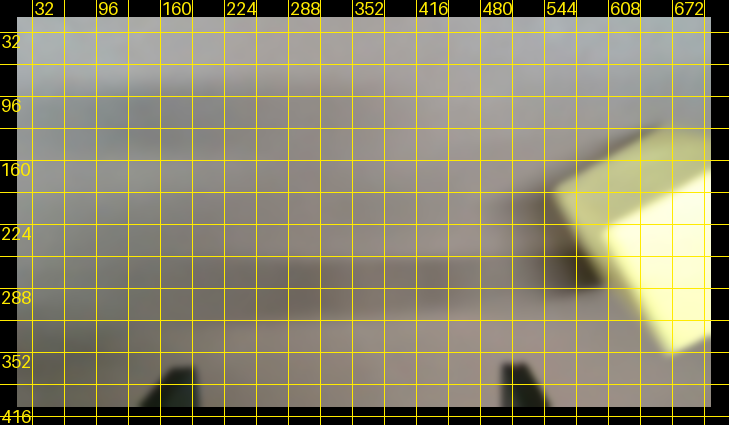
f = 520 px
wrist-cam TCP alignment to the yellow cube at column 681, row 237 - Right by 11.8 centimetres, then up by 3.8 centimetres
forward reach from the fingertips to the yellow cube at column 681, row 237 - 2.4 centimetres
